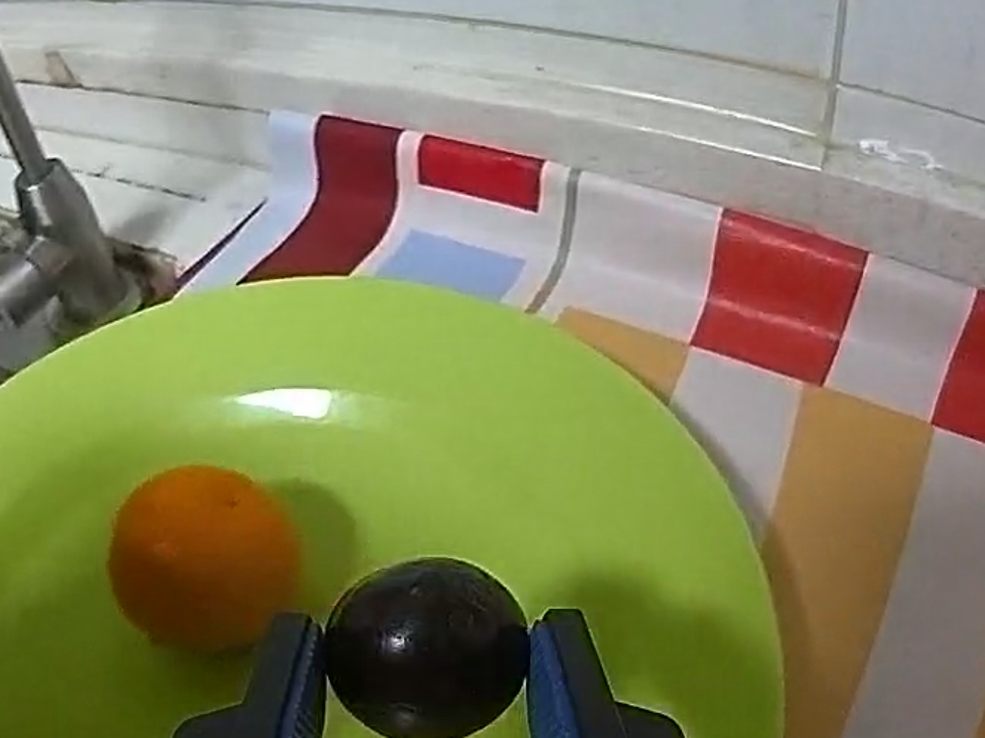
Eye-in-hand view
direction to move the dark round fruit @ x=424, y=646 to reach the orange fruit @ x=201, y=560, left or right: left
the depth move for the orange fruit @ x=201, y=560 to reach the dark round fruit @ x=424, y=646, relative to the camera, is closer
